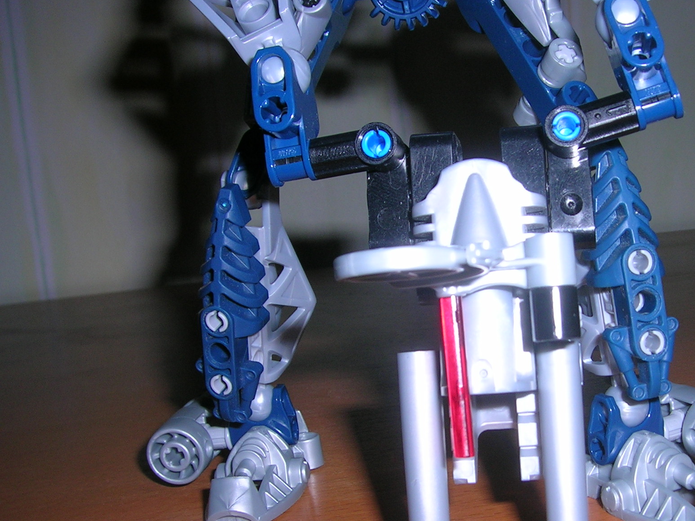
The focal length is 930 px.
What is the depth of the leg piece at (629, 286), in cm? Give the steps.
Edge pixels: (595, 152), (653, 399)
Real span: about 5.1 cm
Span in pixels = sqrt((653 - 595)^2 + (399 - 152)^2) = 254 px
Distance = focal length * real span / span in pixels = 930 * 5.1 / 254 = 18.7 cm
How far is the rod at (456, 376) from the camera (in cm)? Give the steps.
Edge pixels: (449, 296), (464, 458)
Real span: about 2.5 cm
Span in pixels = sqrt((464 - 449)^2 + (458 - 296)^2) = 163 px
Distance = focal length * real span / span in pixels = 930 * 2.5 / 163 = 14.3 cm
